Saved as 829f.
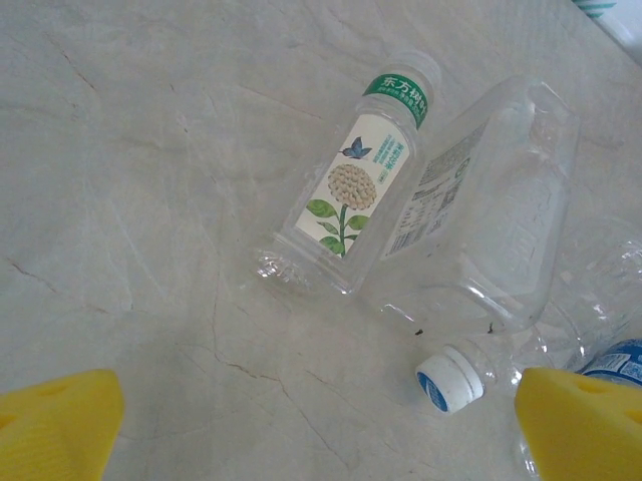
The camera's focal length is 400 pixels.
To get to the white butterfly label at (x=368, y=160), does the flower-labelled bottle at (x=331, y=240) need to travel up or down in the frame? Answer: up
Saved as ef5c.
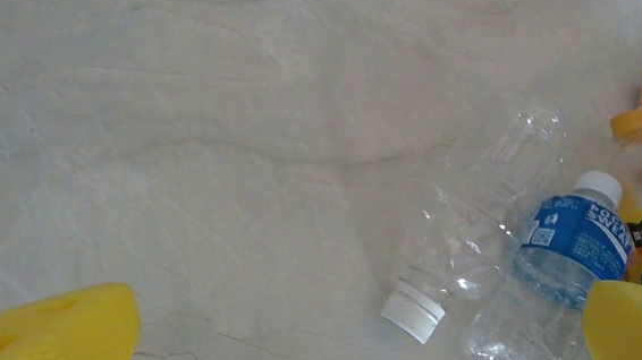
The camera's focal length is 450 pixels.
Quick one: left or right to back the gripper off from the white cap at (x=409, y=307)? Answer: left
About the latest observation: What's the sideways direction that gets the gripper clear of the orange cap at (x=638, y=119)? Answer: left
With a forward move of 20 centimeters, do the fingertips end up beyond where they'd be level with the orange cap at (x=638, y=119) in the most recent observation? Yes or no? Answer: no
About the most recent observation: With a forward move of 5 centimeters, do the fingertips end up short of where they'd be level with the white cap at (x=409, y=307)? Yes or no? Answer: yes
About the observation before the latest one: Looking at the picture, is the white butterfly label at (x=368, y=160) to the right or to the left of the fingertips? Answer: right
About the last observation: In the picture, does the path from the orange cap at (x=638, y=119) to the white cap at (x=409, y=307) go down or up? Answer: down
